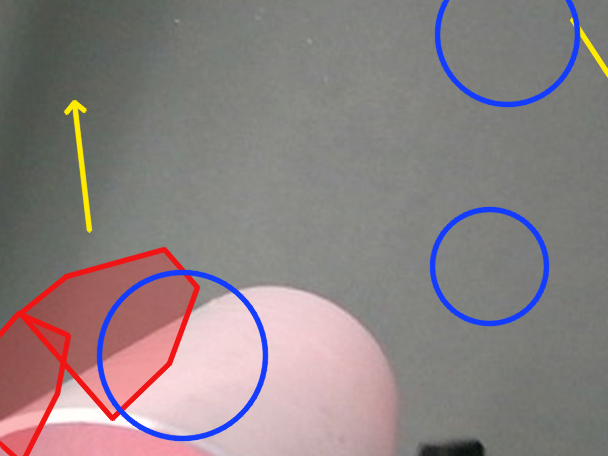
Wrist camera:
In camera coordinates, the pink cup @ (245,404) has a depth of 5.8 inches.
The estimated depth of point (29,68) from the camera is 24.2 inches.
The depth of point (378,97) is 21.0 inches.
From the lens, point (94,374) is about 6.2 inches away.
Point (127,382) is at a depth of 5.9 inches.
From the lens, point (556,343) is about 21.4 inches away.
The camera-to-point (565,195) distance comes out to 20.1 inches.
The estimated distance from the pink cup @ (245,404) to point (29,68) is 20.5 inches.
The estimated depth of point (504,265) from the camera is 21.2 inches.
